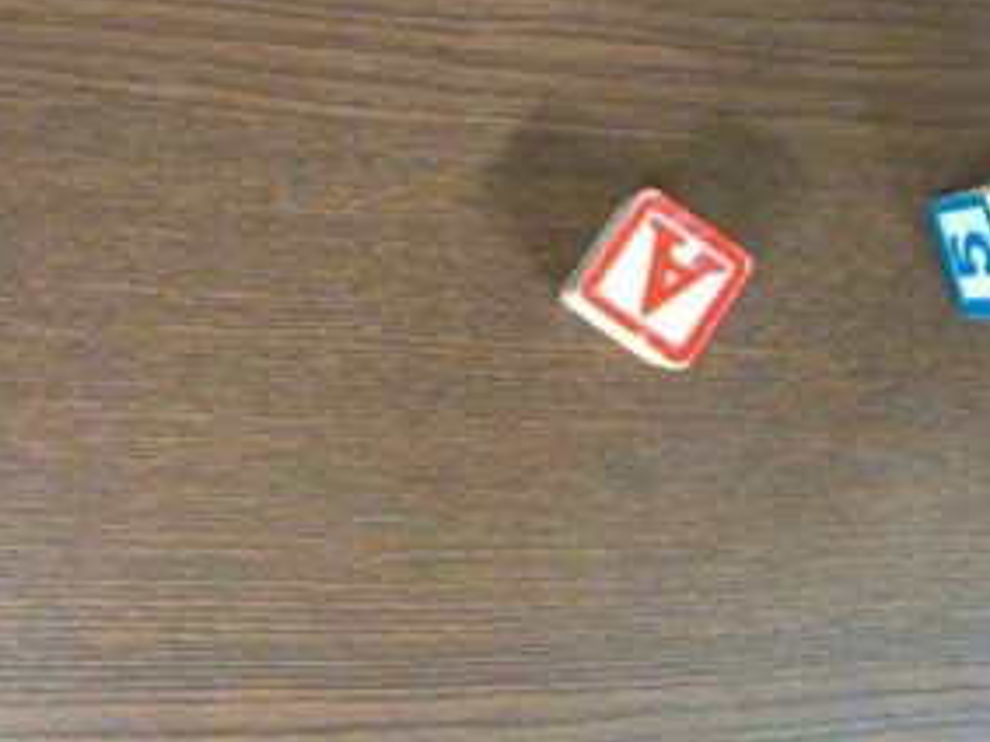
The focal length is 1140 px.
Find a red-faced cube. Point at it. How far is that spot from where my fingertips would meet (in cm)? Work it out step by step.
Where the fingertips would meet: pixel (484, 633), depth: about 9.5 cm
Red-faced cube: pixel (652, 285), depth: about 25.1 cm
Forward = object depth - fingertip depth = 25.1 - 9.5 = 15.6 cm
Right of the fingertips: about 3.5 cm
Down from the fingertips: about -2.2 cm
Distance = sqrt(forward^2 + right^2 + down^2) = sqrt(15.6^2 + 3.5^2 + (-2.2)^2) = 16.1 cm
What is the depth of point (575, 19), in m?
0.288
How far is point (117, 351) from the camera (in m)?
0.274
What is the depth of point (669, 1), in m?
0.290
